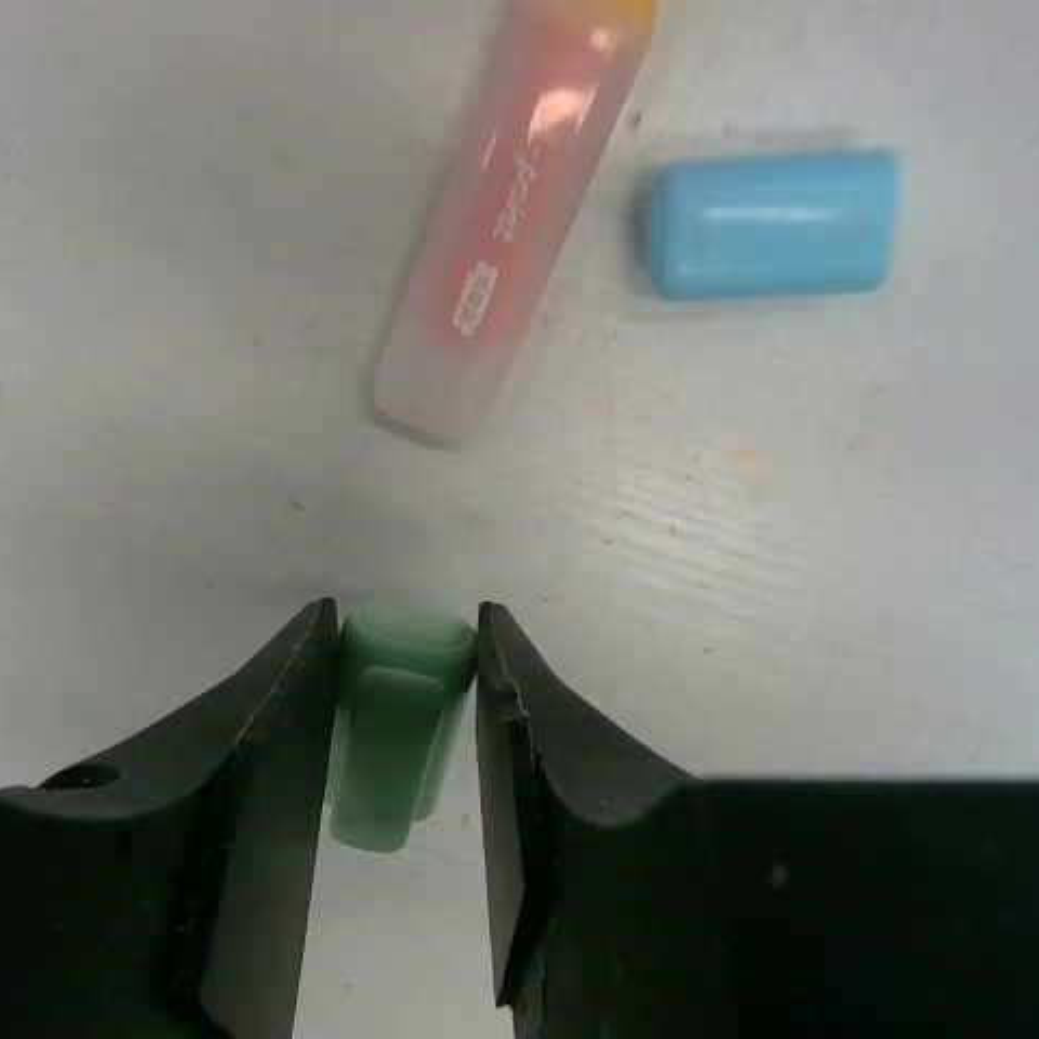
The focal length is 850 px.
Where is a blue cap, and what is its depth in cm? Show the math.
Location: (769, 226)
Edge pixels: (646, 233), (895, 219)
Span in the image = sqrt((895 - 646)^2 + (233 - 219)^2) = 249 px
Physical span ≈ 4.1 cm
Depth = focal length * physical span / span in the image = 850 * 4.1 / 249 = 14.0 cm
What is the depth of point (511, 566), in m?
0.18
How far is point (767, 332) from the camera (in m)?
0.17
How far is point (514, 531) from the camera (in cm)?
18.2
